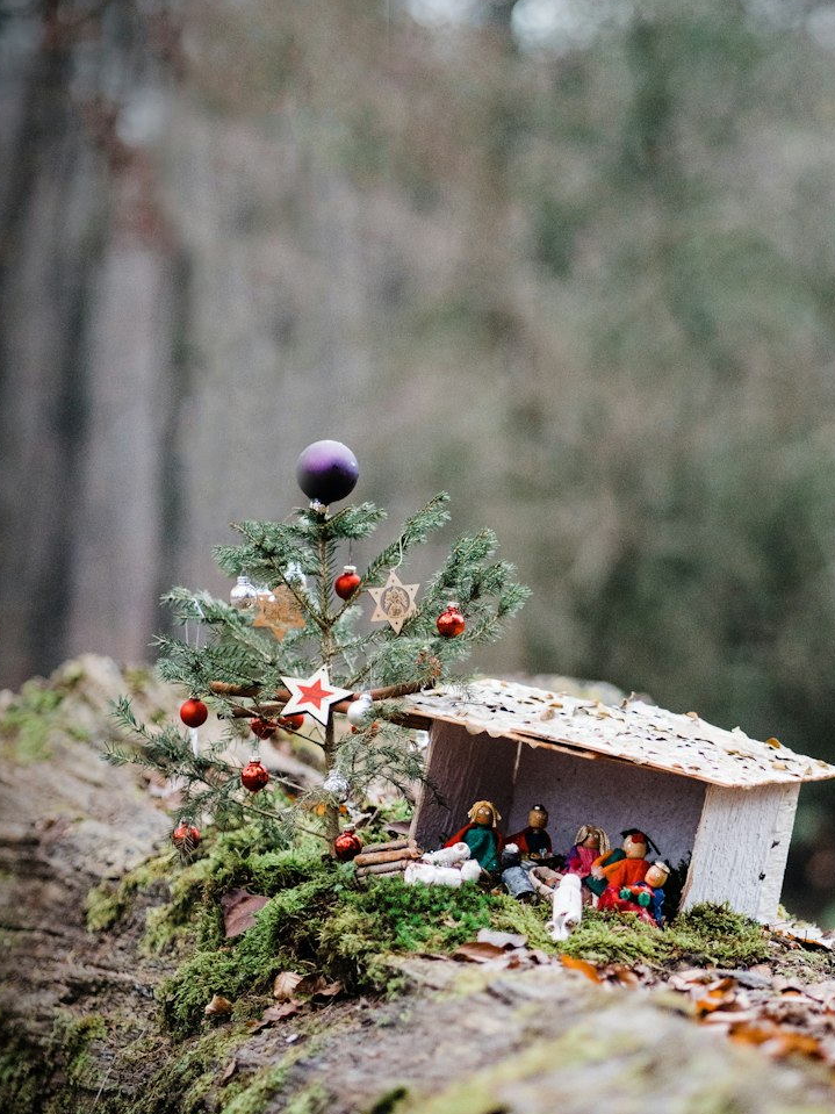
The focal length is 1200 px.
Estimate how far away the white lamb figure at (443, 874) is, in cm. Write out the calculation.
Opposite edges: (403, 874), (483, 872)
Physical span ≈ 22.7 cm
Span in pixels = √((483 - 403)² + (874 - 872)²) = 80 px
Depth = focal length × physical span / span in pixels = 1200 × 22.7 / 80 = 340.5 cm
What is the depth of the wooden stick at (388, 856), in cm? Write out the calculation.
Opposite edges: (354, 859), (421, 851)
Physical span ≈ 19.5 cm
Span in pixels = √((421 - 354)² + (859 - 851)²) = 67 px
Depth = focal length × physical span / span in pixels = 1200 × 19.5 / 67 = 349.3 cm
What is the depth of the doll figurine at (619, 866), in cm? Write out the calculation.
Opposite edges: (649, 837), (594, 893)
Physical span ≈ 24.3 cm
Span in pixels = √((649 - 594)² + (893 - 837)²) = 78 px
Depth = focal length × physical span / span in pixels = 1200 × 24.3 / 78 = 373.8 cm
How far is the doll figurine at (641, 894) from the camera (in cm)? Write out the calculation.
Opposite edges: (658, 862), (658, 926)
Physical span ≈ 19.5 cm
Span in pixels = 926 - 862 = 64 px
Depth = focal length × physical span / span in pixels = 1200 × 19.5 / 64 = 365.6 cm
